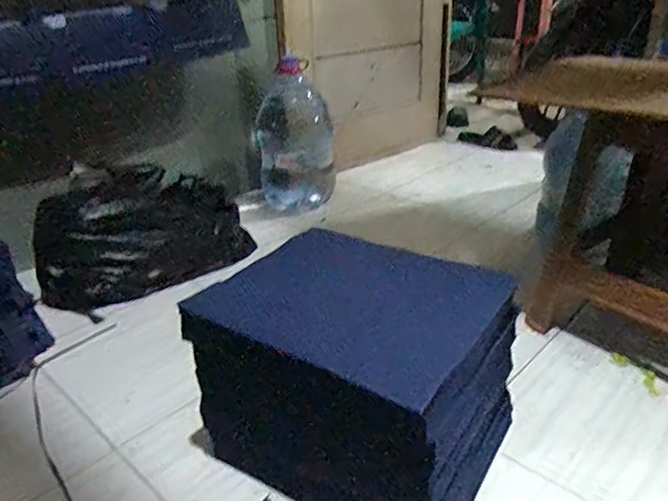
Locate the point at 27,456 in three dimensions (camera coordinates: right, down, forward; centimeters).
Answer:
(-49.2, 33.1, 86.9)

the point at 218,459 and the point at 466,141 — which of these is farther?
the point at 466,141

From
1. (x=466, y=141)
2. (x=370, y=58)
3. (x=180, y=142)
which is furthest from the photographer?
(x=466, y=141)

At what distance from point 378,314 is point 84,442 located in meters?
0.526

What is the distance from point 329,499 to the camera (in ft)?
2.558

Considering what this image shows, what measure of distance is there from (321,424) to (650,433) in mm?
498

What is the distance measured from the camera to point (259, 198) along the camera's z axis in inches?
66.05

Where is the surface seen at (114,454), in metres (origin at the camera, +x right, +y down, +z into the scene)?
(-0.348, 0.323, 0.857)

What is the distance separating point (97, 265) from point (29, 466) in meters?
0.538

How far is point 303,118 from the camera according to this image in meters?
1.630

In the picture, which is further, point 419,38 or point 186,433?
point 419,38

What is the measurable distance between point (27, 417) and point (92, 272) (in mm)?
420

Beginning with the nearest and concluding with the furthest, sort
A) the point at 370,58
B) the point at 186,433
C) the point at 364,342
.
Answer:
1. the point at 364,342
2. the point at 186,433
3. the point at 370,58

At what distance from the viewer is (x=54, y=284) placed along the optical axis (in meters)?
1.269

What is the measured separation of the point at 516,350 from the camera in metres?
1.030

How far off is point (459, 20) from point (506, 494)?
2398 mm

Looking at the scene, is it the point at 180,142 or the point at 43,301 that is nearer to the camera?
the point at 43,301

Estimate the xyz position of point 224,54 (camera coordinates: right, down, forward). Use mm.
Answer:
(-303, -543, 1503)

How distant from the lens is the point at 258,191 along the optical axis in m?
1.679

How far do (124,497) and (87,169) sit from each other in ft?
2.037

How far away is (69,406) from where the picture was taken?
38.04 inches

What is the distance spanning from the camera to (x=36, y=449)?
0.878m

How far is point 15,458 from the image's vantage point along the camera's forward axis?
34.03 inches
